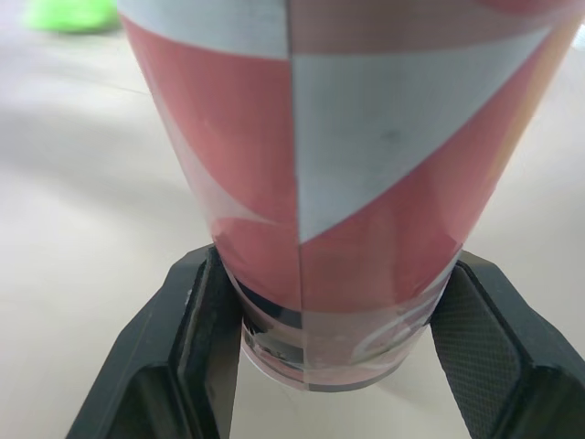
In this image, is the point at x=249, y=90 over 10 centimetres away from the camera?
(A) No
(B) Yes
(A) No
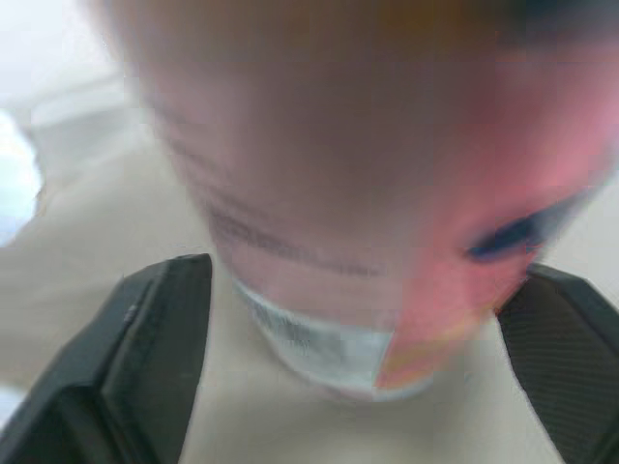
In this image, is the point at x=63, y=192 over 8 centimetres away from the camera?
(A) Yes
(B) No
(A) Yes
